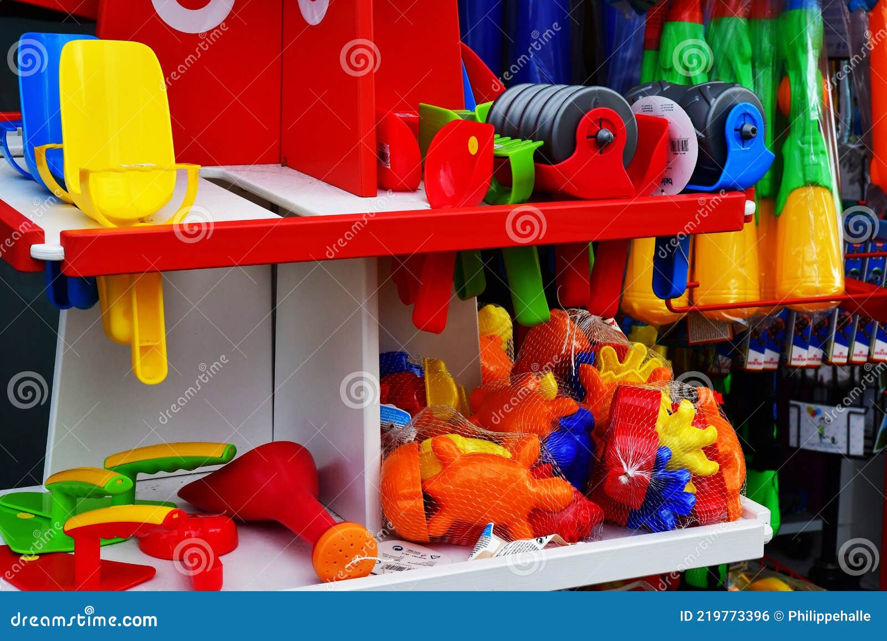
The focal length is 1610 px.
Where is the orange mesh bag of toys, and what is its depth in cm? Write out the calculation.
Pixel: (475, 484)
Edge pixels: (381, 463), (601, 512)
Size in pixels = √((601 - 381)² + (512 - 463)²) = 225 px
True size ≈ 23.7 cm
Distance from the camera = focal length · true size / size in pixels = 1610 · 23.7 / 225 = 169.6 cm
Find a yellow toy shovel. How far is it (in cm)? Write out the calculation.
Pixel: (120, 175)
Edge pixels: (104, 40), (149, 383)
Size in pixels = √((149 - 104)² + (383 - 40)²) = 346 px
True size ≈ 33.6 cm
Distance from the camera = focal length · true size / size in pixels = 1610 · 33.6 / 346 = 156.3 cm
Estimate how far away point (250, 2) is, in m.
1.846
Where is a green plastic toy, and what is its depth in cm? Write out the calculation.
Pixel: (496, 195)
Edge pixels: (467, 110), (529, 324)
Size in pixels = √((529 - 467)² + (324 - 110)²) = 223 px
True size ≈ 23.8 cm
Distance from the camera = focal length · true size / size in pixels = 1610 · 23.8 / 223 = 171.8 cm
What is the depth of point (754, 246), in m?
2.197
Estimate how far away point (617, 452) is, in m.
1.710
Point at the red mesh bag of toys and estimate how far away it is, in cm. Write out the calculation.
Pixel: (668, 459)
Edge pixels: (610, 415), (740, 514)
Size in pixels = √((740 - 610)² + (514 - 415)²) = 163 px
True size ≈ 17.5 cm
Distance from the camera = focal length · true size / size in pixels = 1610 · 17.5 / 163 = 172.9 cm
